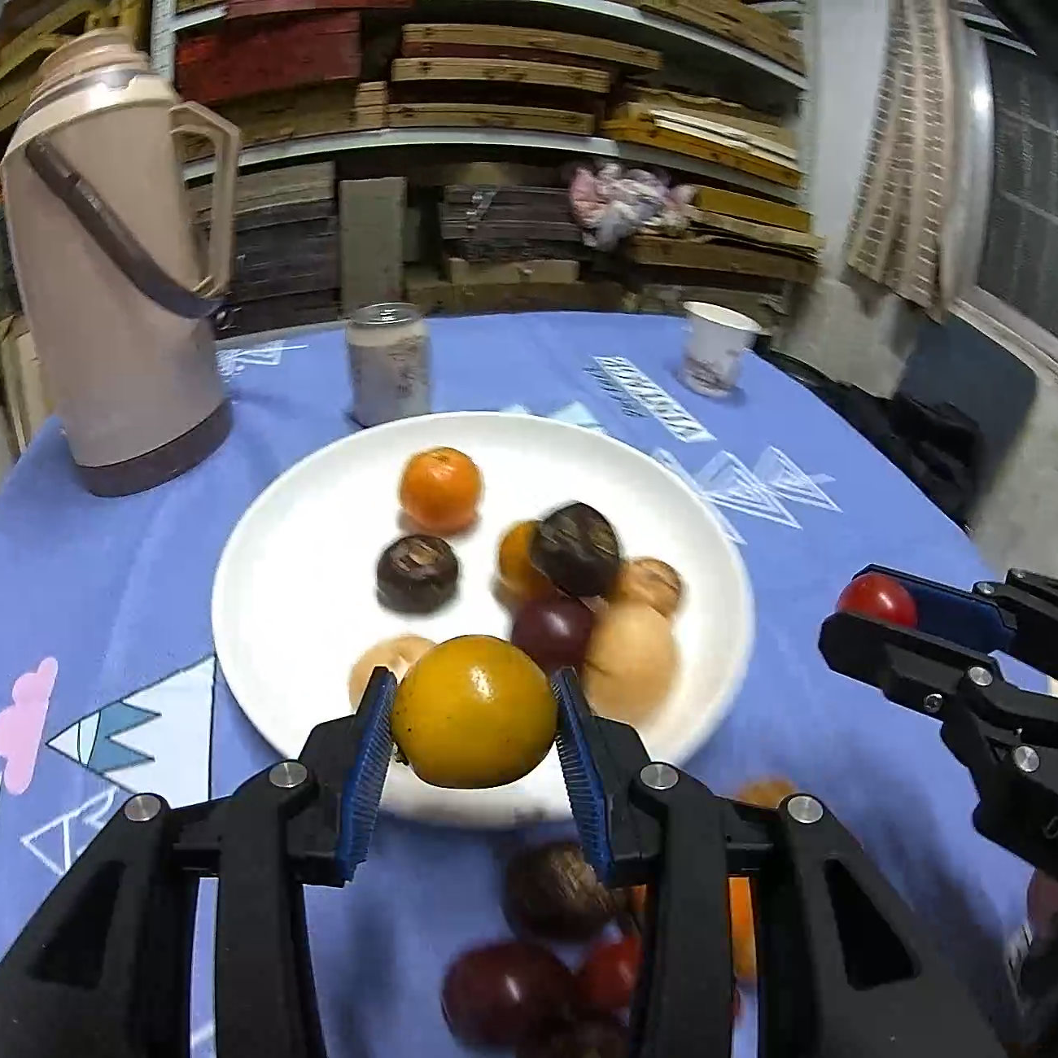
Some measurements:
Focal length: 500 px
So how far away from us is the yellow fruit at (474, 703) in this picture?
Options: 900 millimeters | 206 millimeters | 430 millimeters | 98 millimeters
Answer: 98 millimeters
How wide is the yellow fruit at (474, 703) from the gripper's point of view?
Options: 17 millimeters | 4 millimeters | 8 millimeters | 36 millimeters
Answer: 36 millimeters
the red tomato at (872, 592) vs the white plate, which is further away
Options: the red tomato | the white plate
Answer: the white plate
